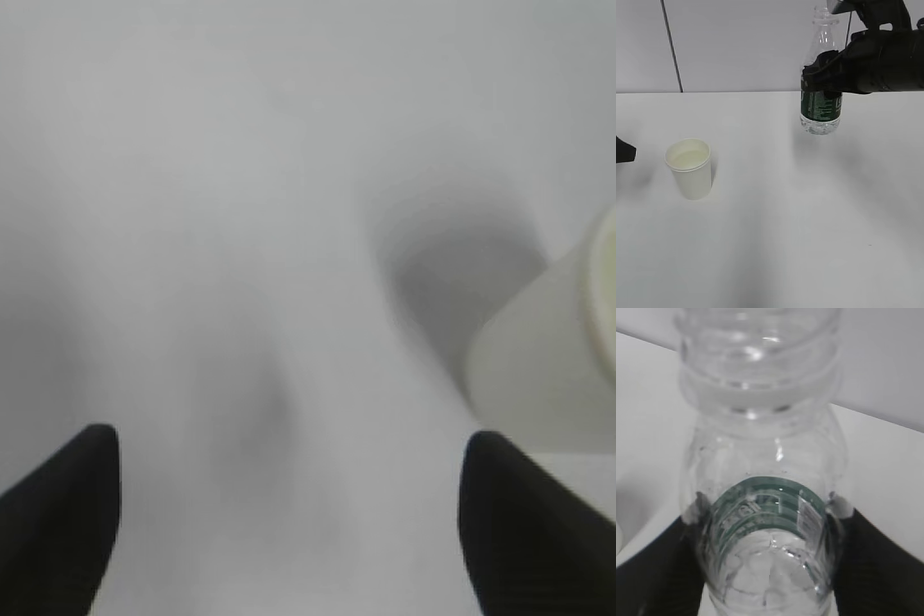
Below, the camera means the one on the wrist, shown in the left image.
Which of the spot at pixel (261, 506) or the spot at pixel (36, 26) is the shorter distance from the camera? the spot at pixel (261, 506)
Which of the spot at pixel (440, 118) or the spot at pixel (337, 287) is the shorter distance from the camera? the spot at pixel (337, 287)
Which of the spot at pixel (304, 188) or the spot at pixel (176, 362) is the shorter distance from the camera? the spot at pixel (176, 362)
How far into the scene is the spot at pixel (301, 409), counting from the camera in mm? roughly 221 mm
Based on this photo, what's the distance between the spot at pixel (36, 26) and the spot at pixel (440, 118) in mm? roughly 173 mm
